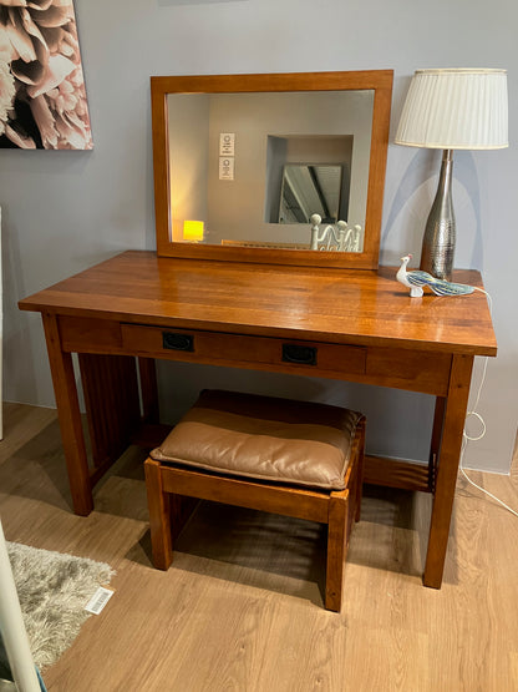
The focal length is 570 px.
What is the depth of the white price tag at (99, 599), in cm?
146.4
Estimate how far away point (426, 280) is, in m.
1.446
